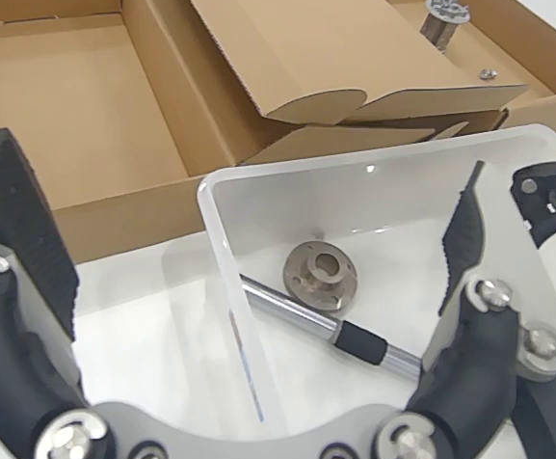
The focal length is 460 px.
Depth reading at point (131, 368)? Roughly is fine. Reply in plain English. Looks like 314 mm.
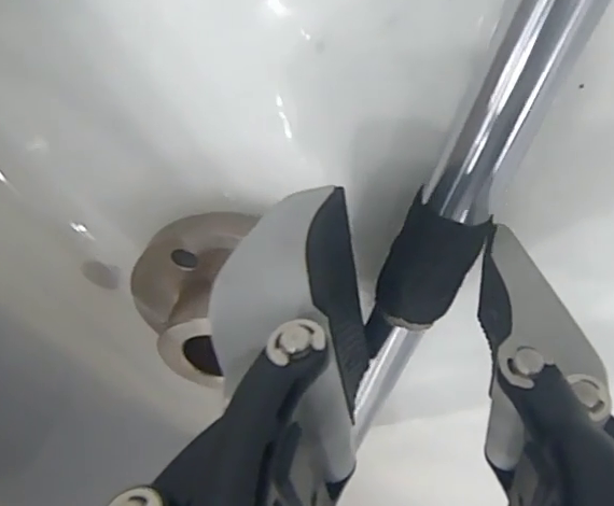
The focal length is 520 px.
Depth reading at point (478, 129)? Roughly is fine. Reply in plain English. Looks like 103 mm.
